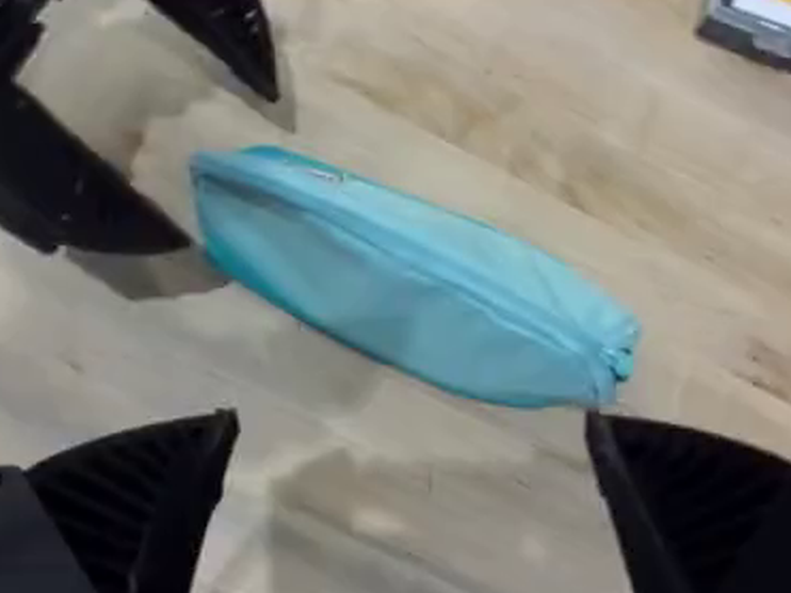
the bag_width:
80 mm
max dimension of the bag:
232 mm
